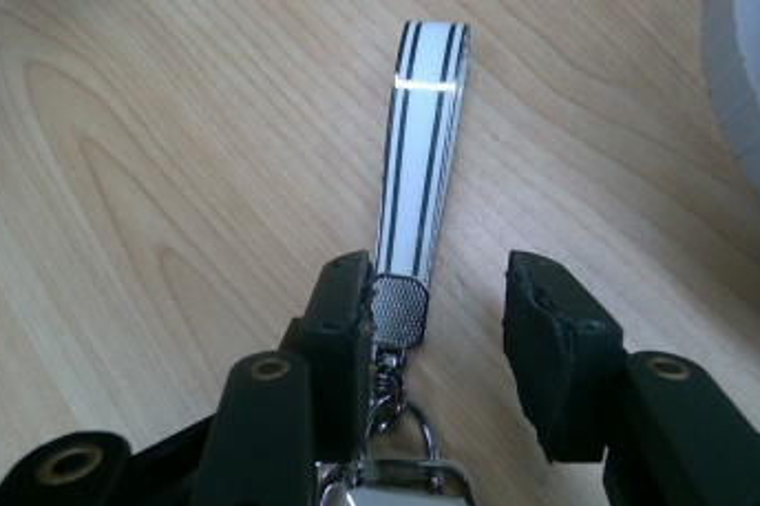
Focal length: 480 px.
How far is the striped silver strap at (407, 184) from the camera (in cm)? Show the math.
Actual span: about 1.5 cm
Edge pixels: (386, 181), (445, 190)
Span in the image = sqrt((445 - 386)^2 + (190 - 181)^2) = 60 px
Depth = focal length * actual span / span in the image = 480 * 1.5 / 60 = 12.0 cm
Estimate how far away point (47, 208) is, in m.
0.148
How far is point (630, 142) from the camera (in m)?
0.132
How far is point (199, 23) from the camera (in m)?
0.158
